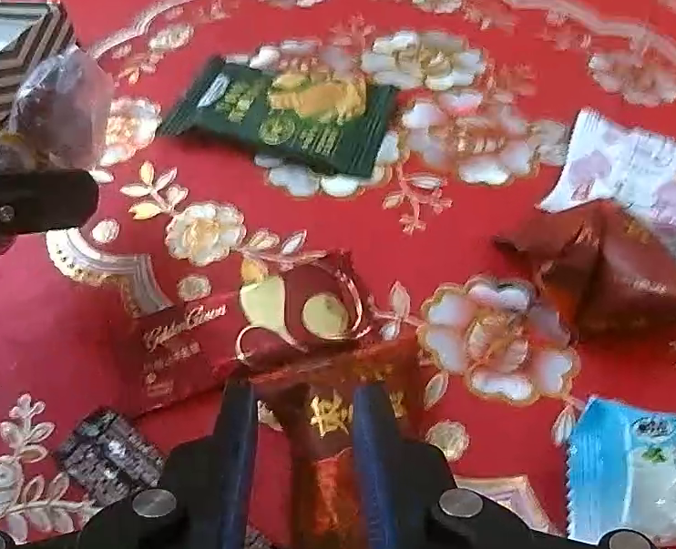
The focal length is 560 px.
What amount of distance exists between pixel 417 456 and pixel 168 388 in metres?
0.099

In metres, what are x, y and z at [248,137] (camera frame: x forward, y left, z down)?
(0.219, 0.036, -0.055)

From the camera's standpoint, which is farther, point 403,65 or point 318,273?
point 403,65

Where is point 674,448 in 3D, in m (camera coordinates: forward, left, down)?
(0.119, -0.086, 0.044)

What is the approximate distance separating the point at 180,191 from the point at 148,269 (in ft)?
0.127

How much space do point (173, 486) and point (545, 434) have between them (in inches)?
4.30

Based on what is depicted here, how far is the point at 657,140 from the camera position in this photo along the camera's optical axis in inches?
7.40

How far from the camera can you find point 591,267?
14.8 centimetres

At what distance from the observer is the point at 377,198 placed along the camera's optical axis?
0.676 ft

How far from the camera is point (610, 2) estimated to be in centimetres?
28.1

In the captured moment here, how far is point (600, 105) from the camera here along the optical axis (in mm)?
227

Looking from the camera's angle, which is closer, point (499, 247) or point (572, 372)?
point (572, 372)

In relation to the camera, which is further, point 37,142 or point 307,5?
point 307,5

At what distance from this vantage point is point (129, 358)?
17.5cm

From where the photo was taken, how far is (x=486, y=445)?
150 millimetres

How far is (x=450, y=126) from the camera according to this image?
0.226m

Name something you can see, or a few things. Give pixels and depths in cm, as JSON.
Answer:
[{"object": "brown foil sweet", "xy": [609, 281], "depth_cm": 14.5}, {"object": "red Golden Crown bar", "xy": [218, 336], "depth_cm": 16.8}, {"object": "green cracker packet", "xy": [291, 117], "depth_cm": 22.3}]

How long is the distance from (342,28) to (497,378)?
20.4 cm
